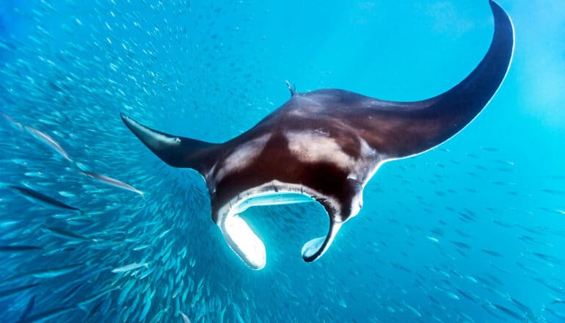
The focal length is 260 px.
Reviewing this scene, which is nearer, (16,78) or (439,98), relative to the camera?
(439,98)

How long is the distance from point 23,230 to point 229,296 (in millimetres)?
5296

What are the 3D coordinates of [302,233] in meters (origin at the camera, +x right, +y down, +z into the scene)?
(0.76, 2.72, 9.63)

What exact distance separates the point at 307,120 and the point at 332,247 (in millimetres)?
12327

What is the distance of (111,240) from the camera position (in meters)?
5.96

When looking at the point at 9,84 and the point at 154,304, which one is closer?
the point at 154,304

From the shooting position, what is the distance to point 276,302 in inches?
384

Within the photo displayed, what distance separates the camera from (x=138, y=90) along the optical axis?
10.9 meters

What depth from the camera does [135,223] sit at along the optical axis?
23.1 feet

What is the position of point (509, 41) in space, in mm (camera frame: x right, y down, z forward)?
(1688, -892, 1905)

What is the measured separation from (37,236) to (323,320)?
11425mm

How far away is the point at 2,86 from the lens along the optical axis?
8031mm

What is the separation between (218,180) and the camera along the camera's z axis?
1.39m

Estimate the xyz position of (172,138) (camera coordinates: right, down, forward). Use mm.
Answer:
(-971, -205, 2268)

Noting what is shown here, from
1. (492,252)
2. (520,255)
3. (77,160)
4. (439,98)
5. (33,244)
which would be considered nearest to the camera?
(439,98)

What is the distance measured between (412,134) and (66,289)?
281 inches

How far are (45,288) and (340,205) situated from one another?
24.7 feet

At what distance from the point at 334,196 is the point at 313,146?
31 centimetres

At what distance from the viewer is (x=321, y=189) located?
117cm

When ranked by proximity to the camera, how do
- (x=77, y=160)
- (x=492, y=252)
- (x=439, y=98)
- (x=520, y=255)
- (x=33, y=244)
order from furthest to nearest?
(x=520, y=255) > (x=492, y=252) > (x=77, y=160) > (x=33, y=244) > (x=439, y=98)

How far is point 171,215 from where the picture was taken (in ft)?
25.3

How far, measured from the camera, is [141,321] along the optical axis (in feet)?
17.0
